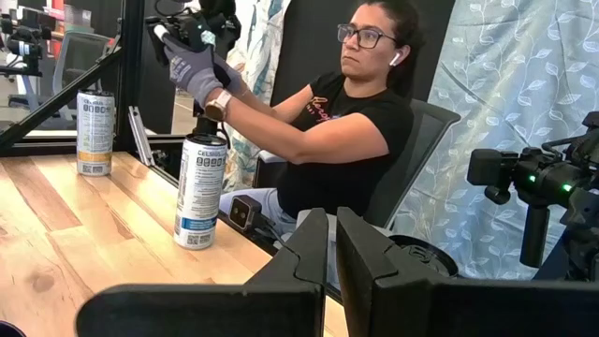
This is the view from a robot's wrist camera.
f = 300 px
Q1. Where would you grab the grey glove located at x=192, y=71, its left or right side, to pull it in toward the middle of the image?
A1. right

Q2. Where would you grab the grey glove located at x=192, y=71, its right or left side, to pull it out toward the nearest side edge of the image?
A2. left

